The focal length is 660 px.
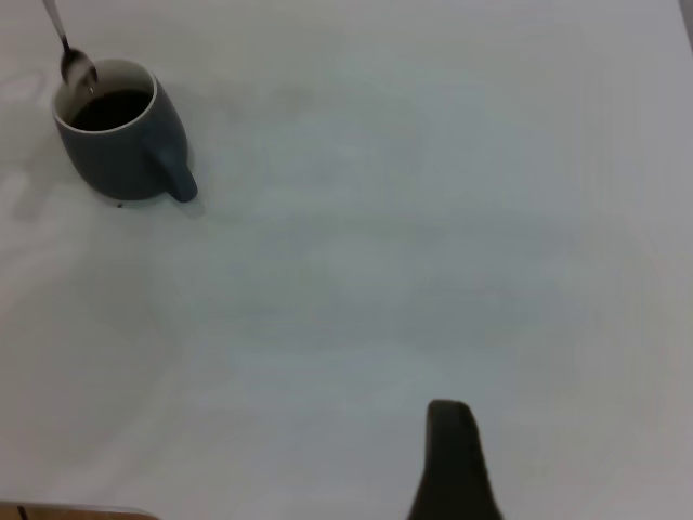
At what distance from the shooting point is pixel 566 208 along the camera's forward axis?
55.9cm

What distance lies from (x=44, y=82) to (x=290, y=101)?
232 millimetres

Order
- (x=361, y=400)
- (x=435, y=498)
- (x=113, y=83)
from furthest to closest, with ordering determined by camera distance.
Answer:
(x=113, y=83) → (x=361, y=400) → (x=435, y=498)

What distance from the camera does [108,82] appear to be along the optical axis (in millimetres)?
543

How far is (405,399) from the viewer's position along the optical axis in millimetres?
476

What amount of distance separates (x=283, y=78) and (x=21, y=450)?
1.272ft

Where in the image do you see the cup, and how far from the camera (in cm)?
(117, 135), 49.5 cm

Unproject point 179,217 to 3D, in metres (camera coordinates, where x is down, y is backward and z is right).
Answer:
(-0.041, -0.552, -0.135)

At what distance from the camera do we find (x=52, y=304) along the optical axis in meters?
0.511

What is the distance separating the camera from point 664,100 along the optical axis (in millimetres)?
620

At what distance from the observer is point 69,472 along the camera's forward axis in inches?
17.66

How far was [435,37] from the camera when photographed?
0.659 meters

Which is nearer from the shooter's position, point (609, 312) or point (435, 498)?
point (435, 498)

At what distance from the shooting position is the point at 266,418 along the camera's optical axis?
46.8 cm

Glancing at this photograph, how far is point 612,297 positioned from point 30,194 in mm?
483

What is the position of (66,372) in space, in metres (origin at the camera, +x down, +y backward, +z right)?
(0.078, -0.484, -0.200)

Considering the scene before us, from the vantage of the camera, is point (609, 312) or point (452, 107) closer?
point (609, 312)

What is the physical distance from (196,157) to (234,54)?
0.129m
